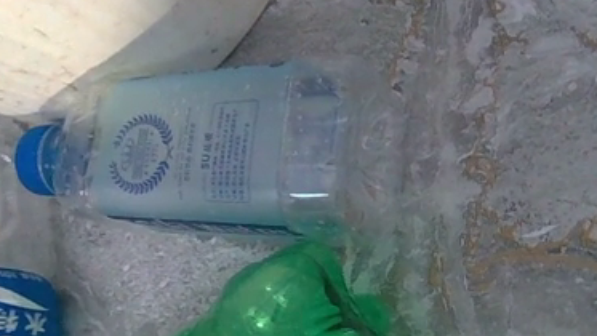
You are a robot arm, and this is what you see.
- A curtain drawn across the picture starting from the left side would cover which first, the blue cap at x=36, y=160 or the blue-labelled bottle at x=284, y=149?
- the blue cap
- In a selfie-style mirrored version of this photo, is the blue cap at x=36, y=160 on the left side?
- no
